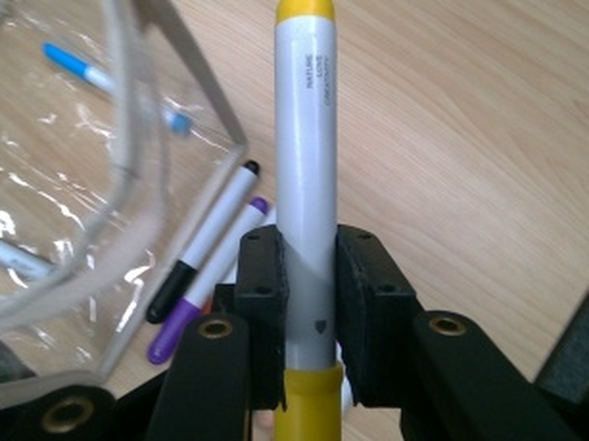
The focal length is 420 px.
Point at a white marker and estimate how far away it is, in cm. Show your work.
Position in the image: (158, 351)
Endpoints: (151, 361), (264, 199)
Size in the image = √((264 - 151)² + (361 - 199)²) = 198 px
Actual size ≈ 13.3 cm
Depth = focal length × actual size / size in the image = 420 × 13.3 / 198 = 28.2 cm
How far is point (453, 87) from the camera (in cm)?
32.8
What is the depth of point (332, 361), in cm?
11.8
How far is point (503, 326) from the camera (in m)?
0.291
